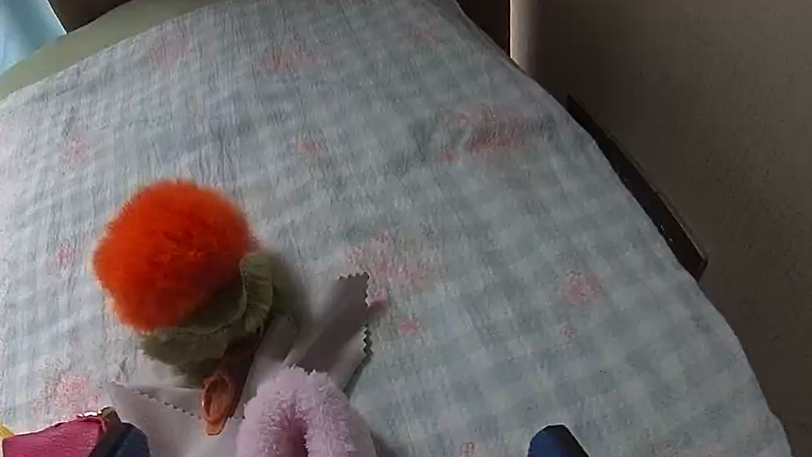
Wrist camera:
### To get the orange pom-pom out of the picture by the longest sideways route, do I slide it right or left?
right

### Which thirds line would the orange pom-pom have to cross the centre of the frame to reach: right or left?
right

